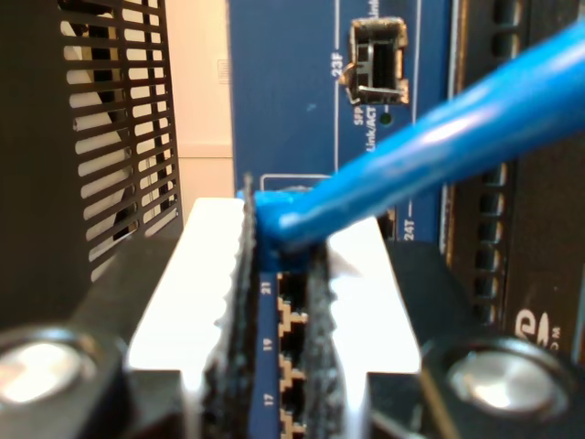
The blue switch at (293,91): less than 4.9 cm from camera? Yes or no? no
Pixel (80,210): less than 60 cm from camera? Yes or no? yes
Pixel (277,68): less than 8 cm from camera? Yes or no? no
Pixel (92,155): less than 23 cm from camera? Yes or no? no
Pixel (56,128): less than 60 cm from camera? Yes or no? yes
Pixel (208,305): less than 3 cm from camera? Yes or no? no
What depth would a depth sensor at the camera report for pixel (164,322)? 7.2 cm
